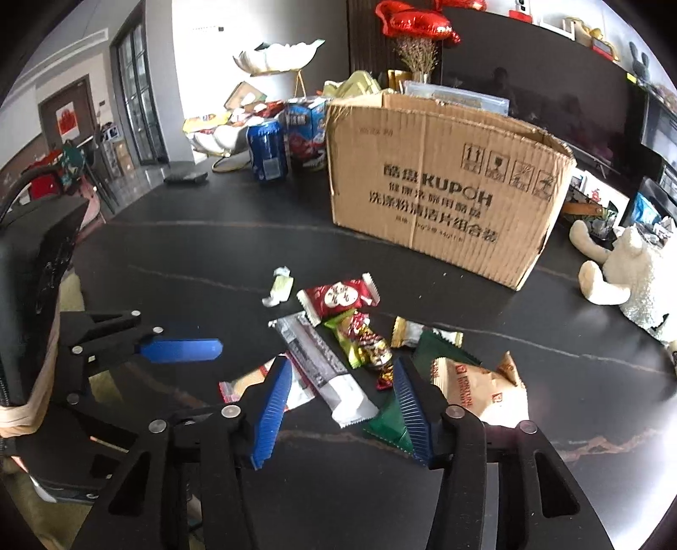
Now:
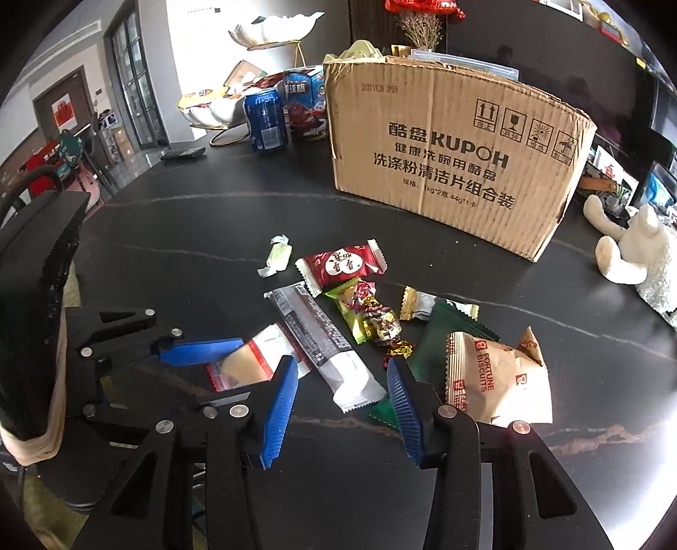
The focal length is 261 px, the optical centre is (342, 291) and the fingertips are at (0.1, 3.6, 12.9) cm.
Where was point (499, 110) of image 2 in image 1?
[484, 153]
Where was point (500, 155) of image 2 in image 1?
[485, 194]
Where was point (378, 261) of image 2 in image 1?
[371, 294]
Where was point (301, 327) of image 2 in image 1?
[303, 353]
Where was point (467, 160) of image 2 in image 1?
[455, 199]
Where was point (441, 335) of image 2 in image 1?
[426, 361]
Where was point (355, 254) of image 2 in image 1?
[351, 287]
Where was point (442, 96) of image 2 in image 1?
[433, 140]
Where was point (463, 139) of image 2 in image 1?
[451, 180]
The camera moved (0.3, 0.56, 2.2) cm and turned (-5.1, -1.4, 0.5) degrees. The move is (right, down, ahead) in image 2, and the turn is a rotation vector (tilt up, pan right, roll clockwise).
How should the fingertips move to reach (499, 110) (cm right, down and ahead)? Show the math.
In image 1: (484, 153)
Lens distortion: too large to triangulate
Depth by eye: about 12.7 cm
Right of the camera: about 11.2 cm
Down from the camera: about -12.9 cm
Offset = (right, down, depth) - fingertips = (11.2, -12.9, 12.7) - (0.1, 3.6, 12.9) = (11.1, -16.5, -0.2) cm
Is that point where the fingertips would close? no
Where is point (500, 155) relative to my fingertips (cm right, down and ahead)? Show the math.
In image 1: (485, 194)
Lens distortion: too large to triangulate
Depth by eye: about 15.3 cm
Right of the camera: about 12.1 cm
Down from the camera: about -10.4 cm
Offset = (right, down, depth) - fingertips = (12.1, -10.4, 15.3) - (0.1, 3.6, 12.9) = (12.0, -14.0, 2.4) cm
Is that point where the fingertips would close? no
